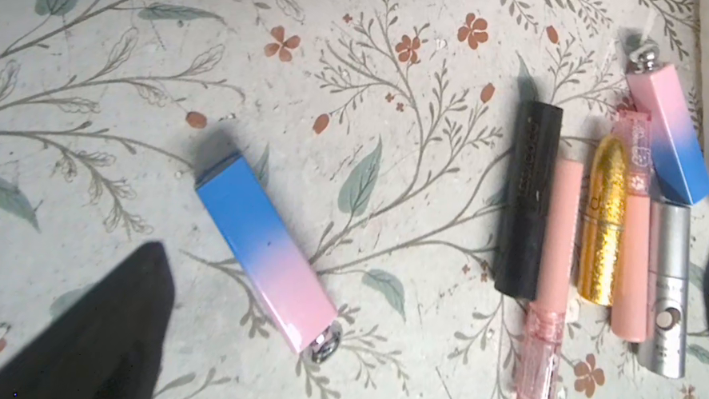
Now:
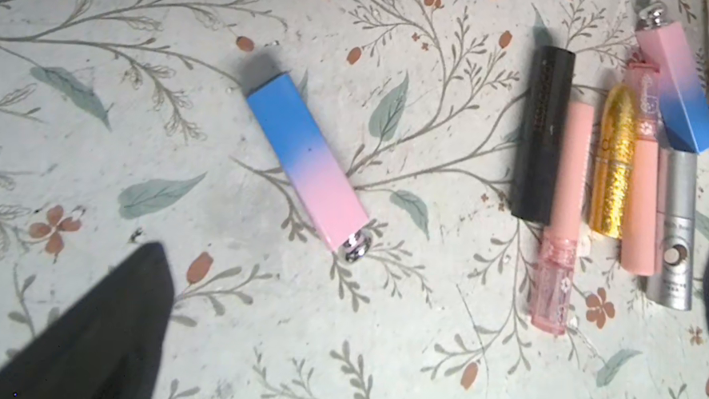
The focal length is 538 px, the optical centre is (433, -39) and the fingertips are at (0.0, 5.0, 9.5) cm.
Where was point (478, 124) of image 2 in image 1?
[458, 189]
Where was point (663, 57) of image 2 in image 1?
[654, 103]
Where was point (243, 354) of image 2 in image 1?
out of view
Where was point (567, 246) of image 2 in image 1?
[555, 319]
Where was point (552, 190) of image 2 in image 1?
[538, 258]
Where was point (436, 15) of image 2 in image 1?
[412, 71]
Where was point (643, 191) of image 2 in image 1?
[635, 251]
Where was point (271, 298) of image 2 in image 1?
out of view
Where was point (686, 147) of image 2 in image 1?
[679, 200]
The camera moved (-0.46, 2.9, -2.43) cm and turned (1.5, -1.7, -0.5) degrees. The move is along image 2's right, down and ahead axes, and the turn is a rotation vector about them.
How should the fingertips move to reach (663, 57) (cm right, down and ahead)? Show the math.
In image 1: (654, 103)
Lens distortion: small
Corrected for the turn = (654, 103) rotated by (-1.5, 1.7, 0.5) degrees = (673, 122)
Disparity in y = 122 - 57 = 65 px
Pixels from centre = 122 - (-39) = 161 px
Depth = (focal length * move down - pixels from centre * move ahead) / disparity = (538 * 2.9 - 161 * (-2.43)) / 65 = (1560.2 - (-391.23)) / 65 = 1951.43 / 65 = 30.0 cm
Right of the camera ~ 12.8 cm
Down from the camera ~ 5.0 cm
From the fingertips = (right, down, depth) - fingertips = (12.8, 5.0, 30.0) - (0.0, 5.0, 9.5) = (12.8, 0.0, 20.5) cm
Would closing now pinch that exact spot? no
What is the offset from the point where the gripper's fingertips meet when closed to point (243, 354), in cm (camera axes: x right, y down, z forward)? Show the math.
In image 1: out of view, so can't triangulate
Depth by eye ~ 21.5 cm
Right of the camera ~ -7.6 cm
Down from the camera ~ 14.7 cm
From the fingertips = (right, down, depth) - fingertips = (-7.6, 14.7, 21.5) - (0.0, 5.0, 9.5) = (-7.6, 9.7, 12.0) cm
Would closing now pinch that exact spot? no
